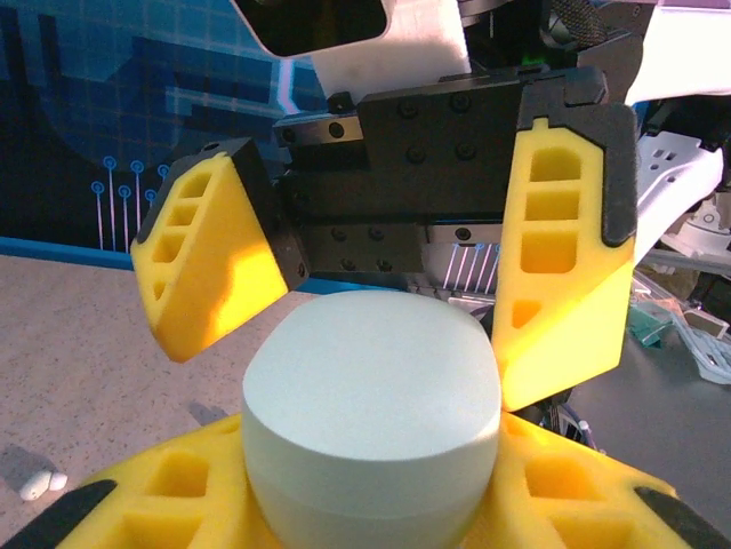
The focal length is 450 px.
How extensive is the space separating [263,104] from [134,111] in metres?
0.172

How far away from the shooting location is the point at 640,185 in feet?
1.231

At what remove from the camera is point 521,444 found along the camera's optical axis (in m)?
0.072

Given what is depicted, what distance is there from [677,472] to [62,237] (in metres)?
0.842

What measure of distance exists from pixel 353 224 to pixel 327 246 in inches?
0.68

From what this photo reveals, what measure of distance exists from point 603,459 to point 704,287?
4.676ft

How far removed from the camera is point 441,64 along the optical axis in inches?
5.46

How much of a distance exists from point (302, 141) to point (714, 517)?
504 mm

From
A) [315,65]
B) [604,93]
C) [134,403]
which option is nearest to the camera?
[604,93]

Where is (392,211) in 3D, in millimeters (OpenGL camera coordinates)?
(10, 23, -162)

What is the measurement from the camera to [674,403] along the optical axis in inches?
22.17

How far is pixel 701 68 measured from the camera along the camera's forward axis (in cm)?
30.2

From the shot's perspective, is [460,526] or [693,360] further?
[693,360]

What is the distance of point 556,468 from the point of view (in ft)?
0.225

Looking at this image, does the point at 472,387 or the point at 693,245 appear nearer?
the point at 472,387

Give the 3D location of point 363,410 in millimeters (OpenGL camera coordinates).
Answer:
(0, -18, -60)

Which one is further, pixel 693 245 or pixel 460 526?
pixel 693 245

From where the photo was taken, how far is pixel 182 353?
12.3 cm

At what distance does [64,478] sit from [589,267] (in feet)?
1.277

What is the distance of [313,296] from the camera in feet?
2.109

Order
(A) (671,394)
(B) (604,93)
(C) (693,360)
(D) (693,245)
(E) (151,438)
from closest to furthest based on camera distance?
(B) (604,93), (E) (151,438), (A) (671,394), (C) (693,360), (D) (693,245)

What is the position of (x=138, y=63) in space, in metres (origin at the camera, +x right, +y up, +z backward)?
(-0.291, 0.269, -0.564)

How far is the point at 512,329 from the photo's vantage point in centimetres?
8.3
